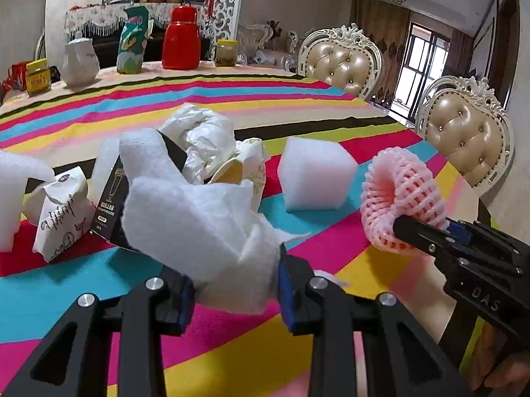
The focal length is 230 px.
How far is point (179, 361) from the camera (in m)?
0.108
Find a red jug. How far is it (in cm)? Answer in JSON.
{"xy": [182, 36], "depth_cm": 66.1}
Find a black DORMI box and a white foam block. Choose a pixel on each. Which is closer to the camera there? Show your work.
Black DORMI box: at (106, 224), depth ≈ 13.7 cm
White foam block: at (317, 171), depth ≈ 20.6 cm
Comparison: 13.7 < 20.6
Answer: black DORMI box
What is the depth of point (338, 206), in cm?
23.6
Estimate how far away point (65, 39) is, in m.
1.477
